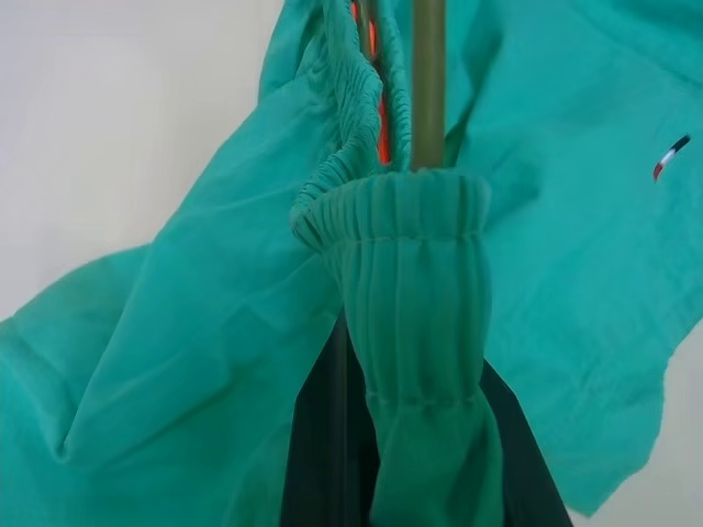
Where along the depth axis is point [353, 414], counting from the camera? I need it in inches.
2.4 inches.
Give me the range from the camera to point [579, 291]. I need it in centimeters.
18.4 centimeters.
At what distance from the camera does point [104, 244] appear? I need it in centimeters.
19.5 centimeters.
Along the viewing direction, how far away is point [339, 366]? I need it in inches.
2.5 inches.
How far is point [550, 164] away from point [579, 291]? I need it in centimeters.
5.6 centimeters.
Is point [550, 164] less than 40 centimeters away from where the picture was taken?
Yes.
